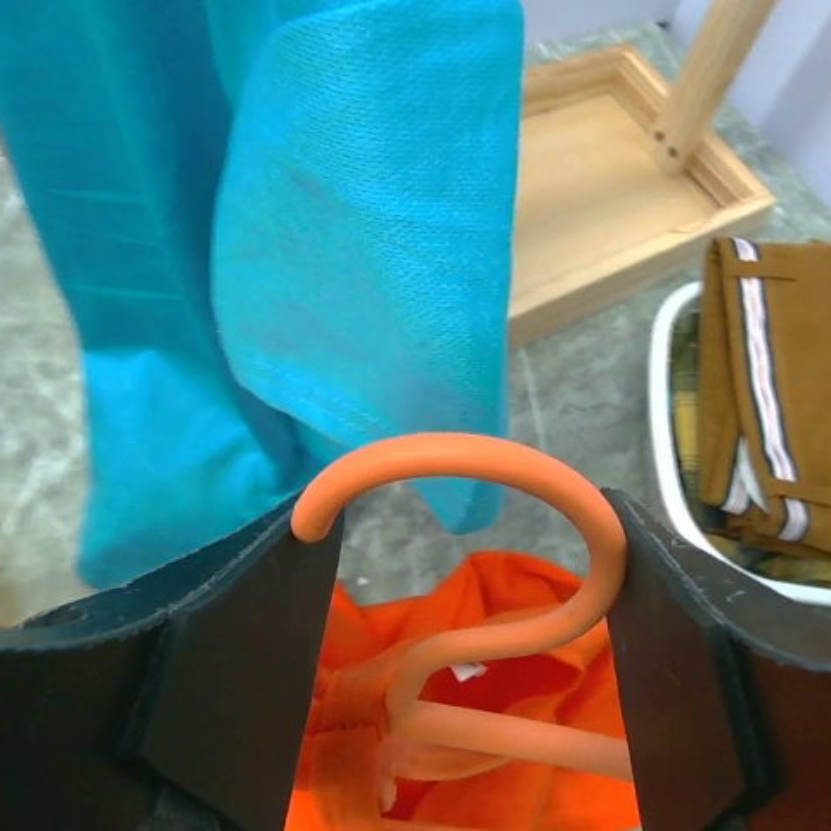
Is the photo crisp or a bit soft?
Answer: It is a bit soft, with some blur in places.
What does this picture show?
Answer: Dark gripper jaws hold an orange hanger above orange fabric, with hanging blue cloth, a wooden tray-like base and a white-rimmed container of folded clothes nearby.
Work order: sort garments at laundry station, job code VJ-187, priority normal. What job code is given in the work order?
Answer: VJ-187
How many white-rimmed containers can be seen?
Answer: One
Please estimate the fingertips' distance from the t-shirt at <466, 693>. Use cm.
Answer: About 29.3 cm straight-line.
